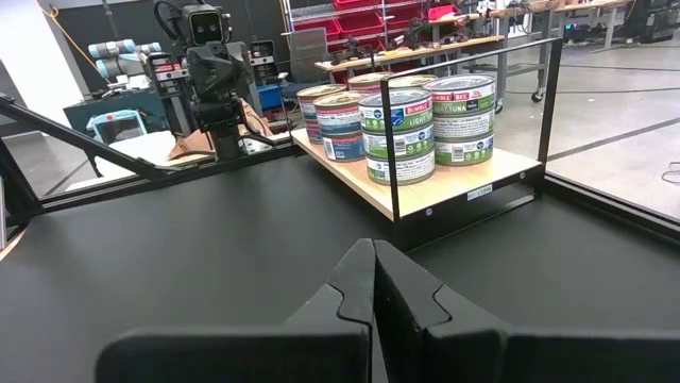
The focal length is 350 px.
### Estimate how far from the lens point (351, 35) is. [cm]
About 368.3 centimetres

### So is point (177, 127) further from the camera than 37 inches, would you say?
Yep

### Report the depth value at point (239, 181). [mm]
About 618 millimetres

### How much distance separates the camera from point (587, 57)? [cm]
About 496.1 centimetres

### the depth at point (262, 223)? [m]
About 0.464 metres

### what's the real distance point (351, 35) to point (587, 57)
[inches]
About 146.3 inches

